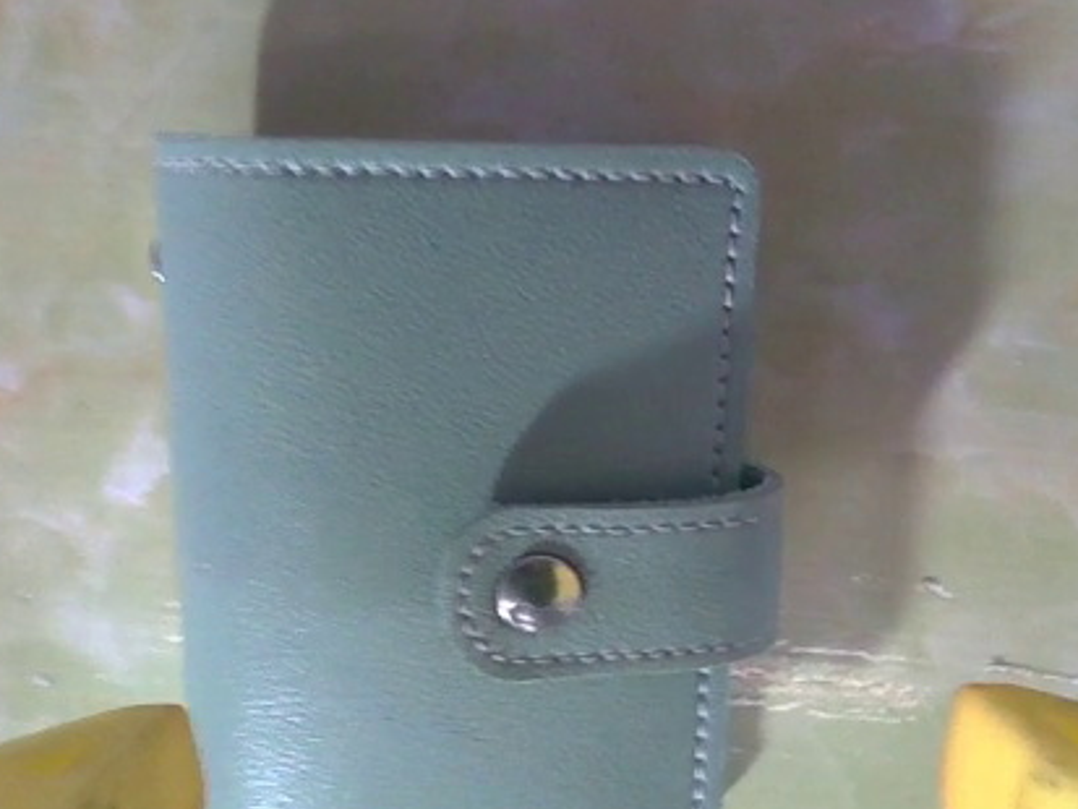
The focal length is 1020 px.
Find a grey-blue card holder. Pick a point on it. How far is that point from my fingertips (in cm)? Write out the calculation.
Where the fingertips would meet: at (571, 746), depth ≈ 9.3 cm
Grey-blue card holder: at (442, 507), depth ≈ 12.1 cm
Ahead = object depth − fingertip depth = 12.1 − 9.3 = 2.8 cm
Right of the fingertips ≈ -1.5 cm
Down from the fingertips ≈ -1.8 cm
Total distance = √(ahead² + right² + down²) = √(2.8² + (-1.5)² + (-1.8)²) = 3.7 cm
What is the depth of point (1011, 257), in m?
0.136
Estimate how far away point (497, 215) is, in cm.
11.7
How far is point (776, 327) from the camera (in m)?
0.140
